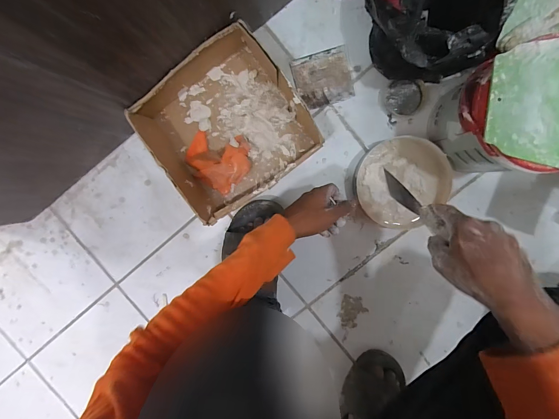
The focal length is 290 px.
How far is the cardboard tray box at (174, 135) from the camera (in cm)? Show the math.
Endpoints: (181, 61), (272, 187)
Real span ≈ 29.7 cm
Span in the image = sqrt((272 - 181)^2 + (187 - 61)^2) = 155 px
Depth = focal length * real span / span in the image = 290 * 29.7 / 155 = 55.6 cm
